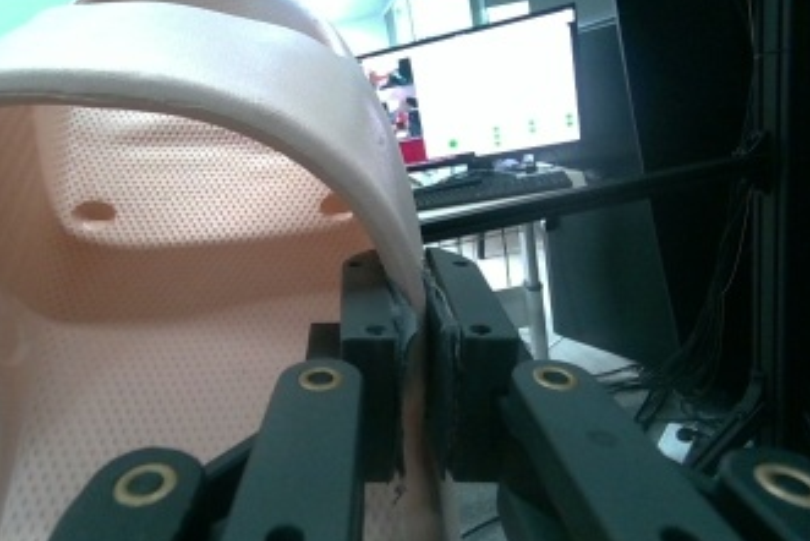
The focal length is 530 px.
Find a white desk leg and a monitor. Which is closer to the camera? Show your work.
White desk leg: at (534, 287), depth ≈ 163.7 cm
Monitor: at (475, 84), depth ≈ 147.7 cm
Comparison: 147.7 < 163.7
Closer to the camera: monitor
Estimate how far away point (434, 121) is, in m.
1.542
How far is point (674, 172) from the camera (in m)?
0.960
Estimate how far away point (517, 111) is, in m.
1.470
